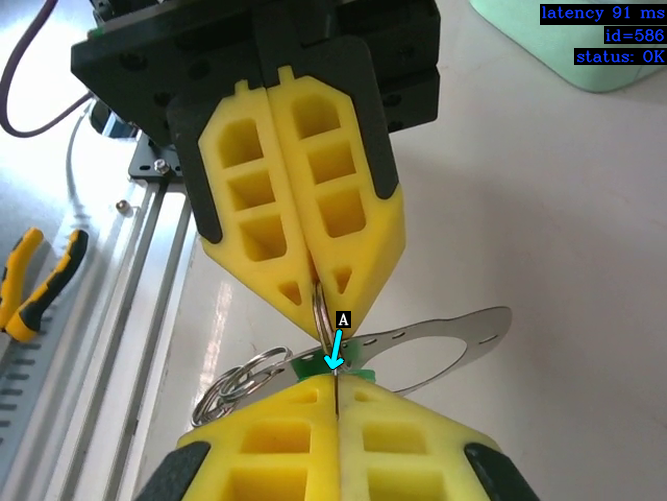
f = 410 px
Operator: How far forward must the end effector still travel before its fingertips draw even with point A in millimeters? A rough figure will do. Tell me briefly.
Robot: 7 mm.
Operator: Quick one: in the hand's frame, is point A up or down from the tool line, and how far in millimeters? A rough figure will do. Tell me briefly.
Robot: Approximately 3 mm up.
